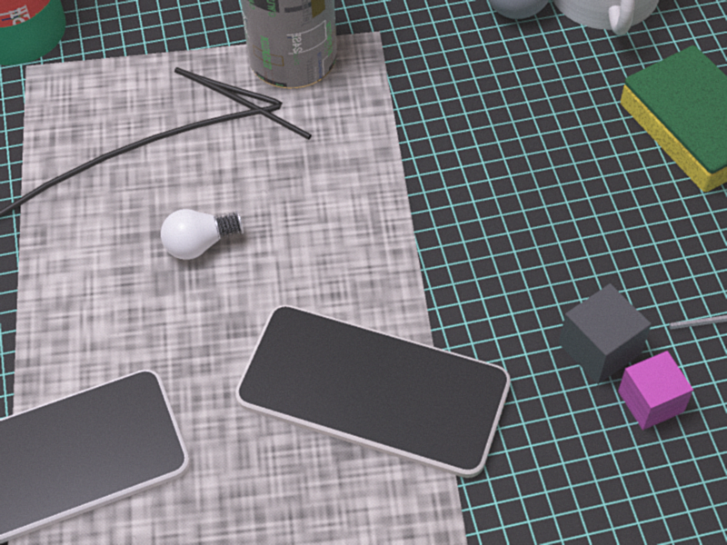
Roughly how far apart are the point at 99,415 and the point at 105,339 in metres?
0.06

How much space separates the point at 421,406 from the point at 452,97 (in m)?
0.26

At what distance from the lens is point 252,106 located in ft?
3.03

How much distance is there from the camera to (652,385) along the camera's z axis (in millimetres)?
767

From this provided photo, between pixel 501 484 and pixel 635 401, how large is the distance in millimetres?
97

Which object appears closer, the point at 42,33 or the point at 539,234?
the point at 539,234

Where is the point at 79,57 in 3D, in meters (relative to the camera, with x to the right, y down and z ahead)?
(-0.214, -0.162, 0.962)

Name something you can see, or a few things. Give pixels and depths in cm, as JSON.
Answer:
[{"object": "bulb", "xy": [196, 232], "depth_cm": 83.4}, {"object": "sponge", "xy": [684, 113], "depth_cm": 88.6}]

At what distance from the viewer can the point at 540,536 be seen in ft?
2.45

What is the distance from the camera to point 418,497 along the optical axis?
760mm

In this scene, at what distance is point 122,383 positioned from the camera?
0.80m

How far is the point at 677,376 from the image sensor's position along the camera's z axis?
0.77 meters

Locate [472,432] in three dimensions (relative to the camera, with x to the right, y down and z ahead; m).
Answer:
(0.066, 0.097, 0.774)

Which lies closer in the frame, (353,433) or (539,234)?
(353,433)

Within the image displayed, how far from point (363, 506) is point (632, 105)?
1.173ft

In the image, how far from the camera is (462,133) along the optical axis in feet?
3.00

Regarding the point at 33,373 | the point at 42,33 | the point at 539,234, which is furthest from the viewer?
the point at 42,33

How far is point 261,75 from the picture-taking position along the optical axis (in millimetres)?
935
